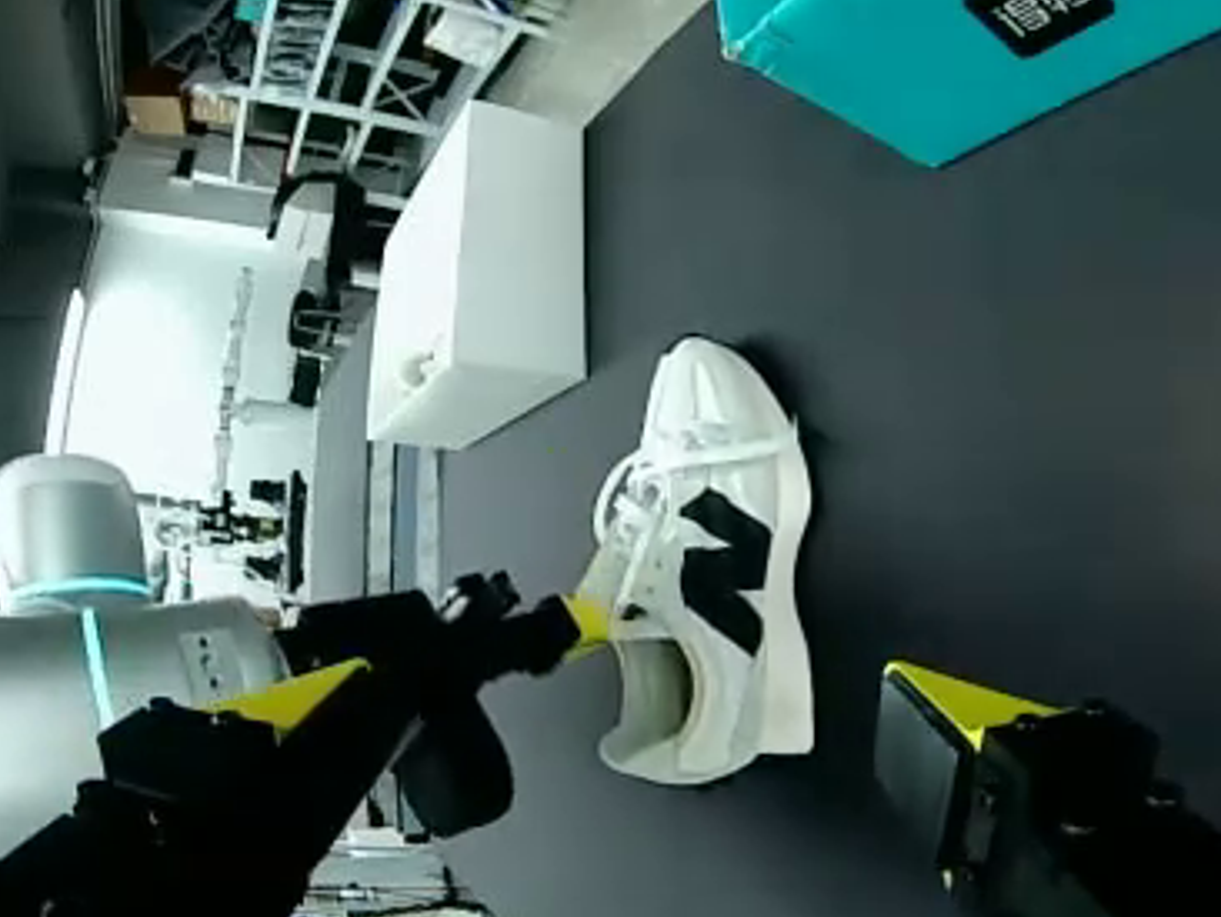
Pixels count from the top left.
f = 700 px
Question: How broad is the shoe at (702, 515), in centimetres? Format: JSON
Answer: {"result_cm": 12.1}

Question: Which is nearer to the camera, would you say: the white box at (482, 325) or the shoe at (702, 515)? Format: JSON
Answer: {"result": "shoe"}

